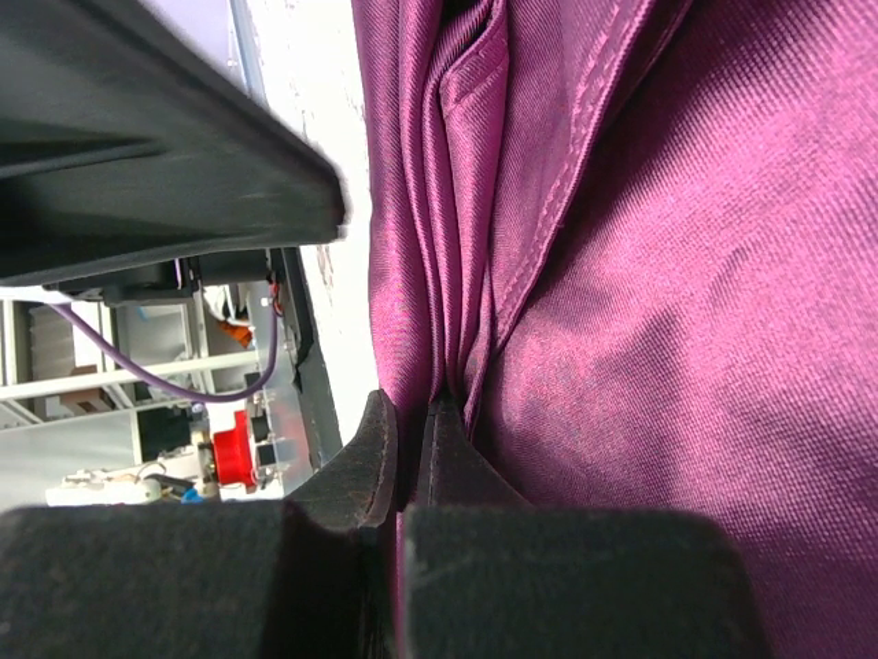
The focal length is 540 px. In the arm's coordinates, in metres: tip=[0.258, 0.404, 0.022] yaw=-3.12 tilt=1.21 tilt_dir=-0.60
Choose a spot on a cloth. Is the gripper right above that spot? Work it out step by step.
Cloth: pixel (626, 234)
Spot straight below the gripper: (456, 396)
Offset right in the image ≈ 0.063 m
Offset up in the image ≈ 0.052 m
Image right, in the arm's axes = (cos(yaw), sin(yaw)) = (cos(-3.12), sin(-3.12)) = (-1.000, -0.022)
Image up, in the arm's axes = (-sin(yaw), cos(yaw)) = (0.022, -1.000)
Move = offset right × image right + offset up × image up = 0.063 × (-1.000, -0.022) + 0.052 × (0.022, -1.000) = (-0.062, -0.053) m
Target = tip + move = (0.258, 0.404) + (-0.062, -0.053) = (0.196, 0.351) m
Distance to move = √((-0.062)² + (-0.053)²) = 0.082 m
Lined up (within 0.02 m)? 0.082 ≥ 0.02, so no
